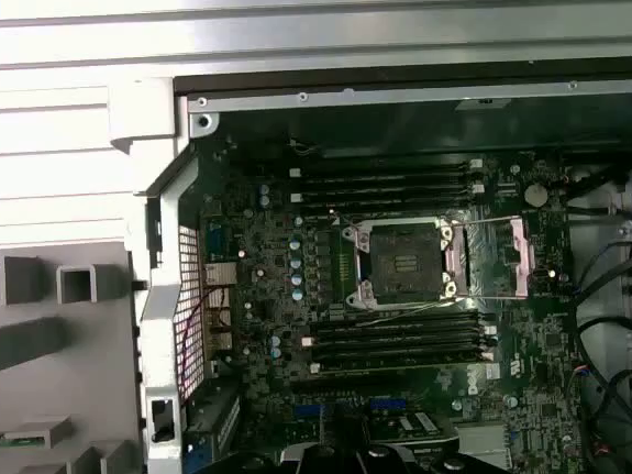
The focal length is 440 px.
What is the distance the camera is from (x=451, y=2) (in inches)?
15.72

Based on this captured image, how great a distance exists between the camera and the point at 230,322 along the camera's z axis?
344mm

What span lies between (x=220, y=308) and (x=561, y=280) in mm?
284

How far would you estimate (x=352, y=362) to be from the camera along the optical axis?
1.165 ft

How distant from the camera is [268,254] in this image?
0.362m

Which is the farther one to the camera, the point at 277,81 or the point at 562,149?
the point at 562,149

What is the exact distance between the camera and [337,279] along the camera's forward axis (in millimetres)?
361

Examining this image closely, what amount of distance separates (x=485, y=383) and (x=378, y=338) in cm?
9.8

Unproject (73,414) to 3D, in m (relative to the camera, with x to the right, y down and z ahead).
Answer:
(-0.208, 0.151, 0.364)

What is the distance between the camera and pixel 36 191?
38.1cm

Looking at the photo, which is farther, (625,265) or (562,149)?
(562,149)

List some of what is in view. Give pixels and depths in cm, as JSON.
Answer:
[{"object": "socket", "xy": [408, 258], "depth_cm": 36.2}]

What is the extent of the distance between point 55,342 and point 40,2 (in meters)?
0.300

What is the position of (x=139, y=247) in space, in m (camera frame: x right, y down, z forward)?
(-0.092, 0.006, 0.227)

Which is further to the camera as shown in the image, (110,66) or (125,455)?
(110,66)

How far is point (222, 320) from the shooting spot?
1.123 ft

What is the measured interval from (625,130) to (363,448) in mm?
331

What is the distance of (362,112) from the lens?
23.7 centimetres
